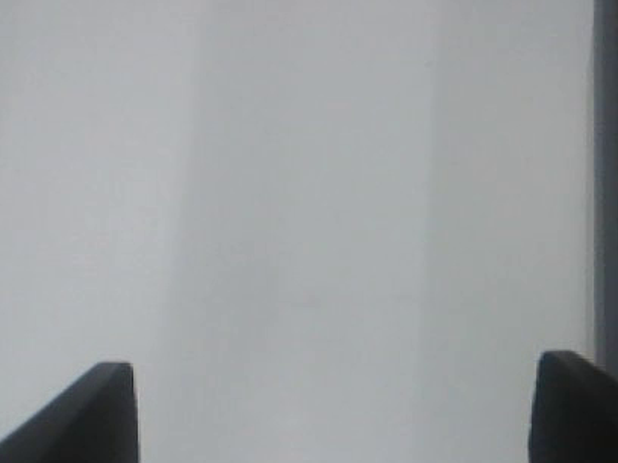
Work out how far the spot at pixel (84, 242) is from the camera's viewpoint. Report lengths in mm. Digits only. 492
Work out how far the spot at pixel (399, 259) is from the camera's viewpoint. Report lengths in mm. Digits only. 440
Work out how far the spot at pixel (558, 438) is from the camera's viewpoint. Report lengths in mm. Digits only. 108
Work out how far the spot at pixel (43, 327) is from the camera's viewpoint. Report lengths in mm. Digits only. 488
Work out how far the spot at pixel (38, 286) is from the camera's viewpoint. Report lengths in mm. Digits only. 494
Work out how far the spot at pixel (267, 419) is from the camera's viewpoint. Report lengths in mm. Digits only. 442
